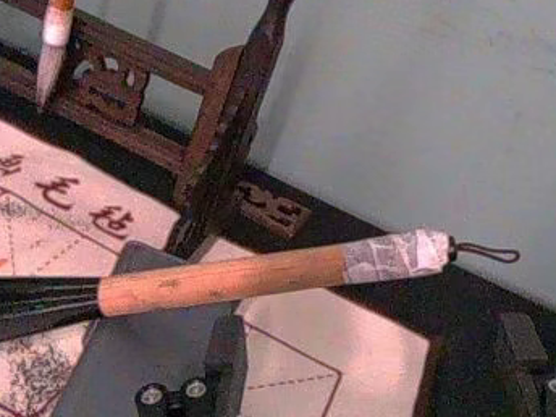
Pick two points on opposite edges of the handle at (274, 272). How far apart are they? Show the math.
Physical span ≈ 11.4 cm
Opposite edges: (99, 298), (448, 248)
Span in pixels = sqrt((448 - 99)^2 + (298 - 248)^2) = 353 px
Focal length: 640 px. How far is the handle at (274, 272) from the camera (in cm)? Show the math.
Depth = focal length * physical span / span in pixels = 640 * 11.4 / 353 = 20.7 cm
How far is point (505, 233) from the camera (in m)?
0.435
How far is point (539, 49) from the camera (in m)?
0.386
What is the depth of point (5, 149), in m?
0.373
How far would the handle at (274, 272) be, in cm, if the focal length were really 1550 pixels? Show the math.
Depth = focal length * physical span / span in pixels = 1550 * 11.4 / 353 = 50.1 cm
